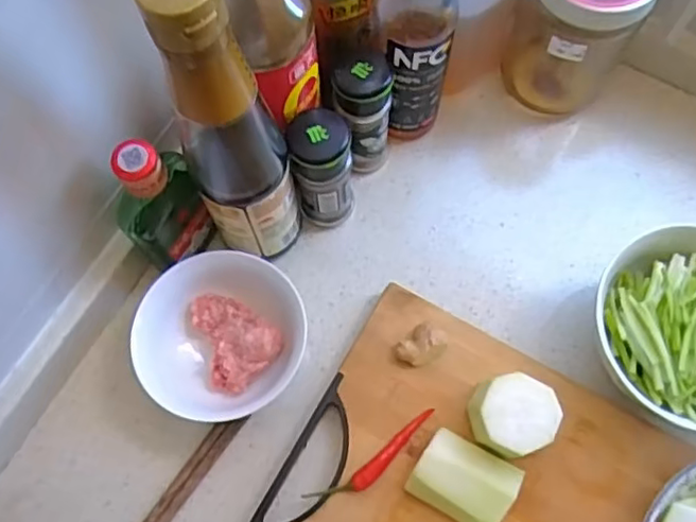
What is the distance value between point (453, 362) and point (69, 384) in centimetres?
26.9

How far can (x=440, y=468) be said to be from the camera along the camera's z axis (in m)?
0.400

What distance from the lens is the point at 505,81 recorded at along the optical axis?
53.1 cm

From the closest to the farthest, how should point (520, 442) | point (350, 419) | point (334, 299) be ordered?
point (520, 442) < point (350, 419) < point (334, 299)

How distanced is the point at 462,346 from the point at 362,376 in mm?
72

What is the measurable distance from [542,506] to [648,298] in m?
0.150

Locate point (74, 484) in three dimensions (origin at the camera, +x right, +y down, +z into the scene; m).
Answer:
(-0.185, 0.151, 0.443)

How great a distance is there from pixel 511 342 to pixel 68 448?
31.8cm

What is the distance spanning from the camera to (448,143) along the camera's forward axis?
0.520m

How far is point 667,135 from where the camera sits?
20.43 inches

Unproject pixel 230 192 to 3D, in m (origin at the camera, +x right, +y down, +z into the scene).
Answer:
(-0.070, -0.041, 0.392)

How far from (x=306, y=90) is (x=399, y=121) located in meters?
0.105

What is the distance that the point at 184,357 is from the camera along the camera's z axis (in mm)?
432

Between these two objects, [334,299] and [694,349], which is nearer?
[694,349]

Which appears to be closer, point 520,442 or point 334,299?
point 520,442

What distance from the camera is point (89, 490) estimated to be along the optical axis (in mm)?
442

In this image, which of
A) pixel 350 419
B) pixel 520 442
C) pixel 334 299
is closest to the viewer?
pixel 520 442

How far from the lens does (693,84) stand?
50.2cm

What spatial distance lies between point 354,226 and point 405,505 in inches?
7.99

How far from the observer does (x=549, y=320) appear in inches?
18.67

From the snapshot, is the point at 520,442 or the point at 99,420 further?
the point at 99,420

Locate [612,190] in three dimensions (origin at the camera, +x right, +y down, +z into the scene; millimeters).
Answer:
(207, -55, 508)

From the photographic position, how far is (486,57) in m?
0.514
